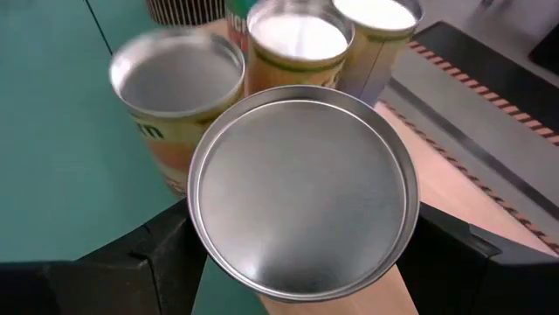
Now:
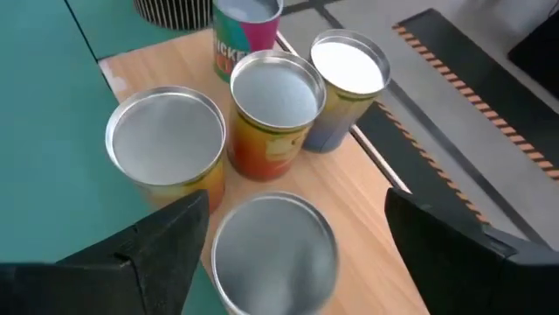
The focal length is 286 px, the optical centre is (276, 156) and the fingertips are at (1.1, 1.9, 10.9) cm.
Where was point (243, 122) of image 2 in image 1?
[264, 67]
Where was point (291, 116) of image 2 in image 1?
[318, 51]
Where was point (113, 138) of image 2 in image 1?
[120, 85]
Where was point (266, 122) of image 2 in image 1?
[291, 56]
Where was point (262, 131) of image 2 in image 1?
[286, 70]
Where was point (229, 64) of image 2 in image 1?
[244, 38]
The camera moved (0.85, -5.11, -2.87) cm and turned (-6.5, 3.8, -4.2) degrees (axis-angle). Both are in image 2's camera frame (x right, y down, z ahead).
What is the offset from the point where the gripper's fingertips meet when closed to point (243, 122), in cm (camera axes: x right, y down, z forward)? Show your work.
In image 1: (264, 67)
Lens distortion: small
Without the rotation = (264, 67) rotated by (6.5, -3.8, 4.2) degrees = (252, 28)
Shift in y = 28 - 122 = -94 px
Pixels from centre = 28 - 156 = -128 px
Depth = (focal length · move down - pixels from centre · move ahead) / shift = (286 · (-5.11) - (-128) · (-2.87)) / (-94) = (-1461.46 - 367.36) / (-94) = -1828.82 / (-94) = 19.5 cm
Right of the camera = (x - centre x) · depth / focal length = (243 - 276) · 19.5 / 286 = -2.2 cm
Down from the camera = (y - centre y) · depth / focal length = (122 - 156) · 19.5 / 286 = -2.3 cm
Offset = (right, down, depth) - fingertips = (-2.2, -2.3, 19.5) - (1.1, 1.9, 10.9) = (-3.3, -4.2, 8.6) cm
Between the fingers? no
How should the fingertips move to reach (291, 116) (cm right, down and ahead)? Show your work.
In image 1: (318, 51)
Lens distortion: small
Without the rotation = (318, 51) rotated by (6.5, -3.8, 4.2) degrees = (309, 16)
Shift in y = 16 - 116 = -100 px
Pixels from centre = 16 - 156 = -140 px
Depth = (focal length · move down - pixels from centre · move ahead) / shift = (286 · (-5.11) - (-140) · (-2.87)) / (-100) = (-1461.46 - 401.8) / (-100) = -1863.26 / (-100) = 18.6 cm
Right of the camera = (x - centre x) · depth / focal length = (291 - 276) · 18.6 / 286 = 1.0 cm
Down from the camera = (y - centre y) · depth / focal length = (116 - 156) · 18.6 / 286 = -2.6 cm
Offset = (right, down, depth) - fingertips = (1.0, -2.6, 18.6) - (1.1, 1.9, 10.9) = (-0.1, -4.5, 7.7) cm
Between the fingers? no
